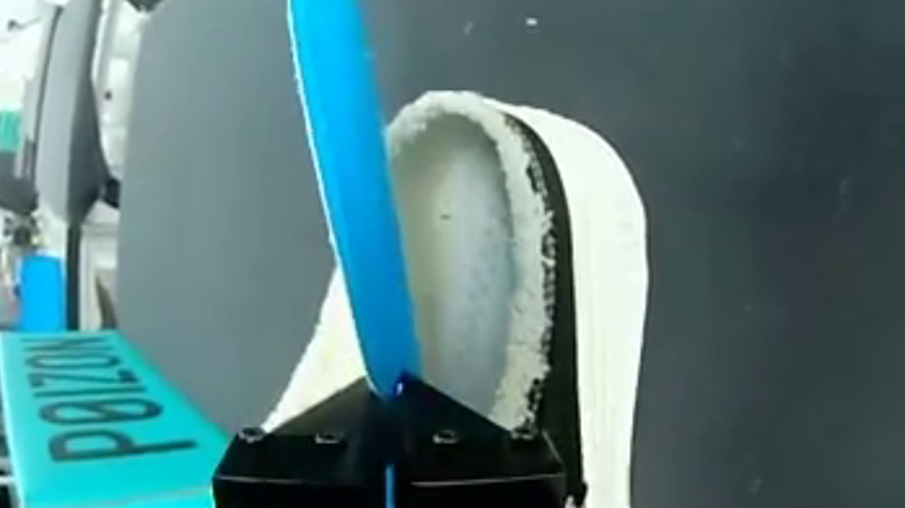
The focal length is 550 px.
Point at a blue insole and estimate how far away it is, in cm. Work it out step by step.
Position in the image: (338, 151)
Opposite edges: (314, 166), (388, 153)
Span in pixels = √((388 - 314)² + (166 - 153)²) = 75 px
Real span ≈ 1.5 cm
Distance = focal length × real span / span in pixels = 550 × 1.5 / 75 = 11.0 cm
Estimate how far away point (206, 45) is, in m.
0.43
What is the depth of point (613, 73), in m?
0.16
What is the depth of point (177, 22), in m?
0.51
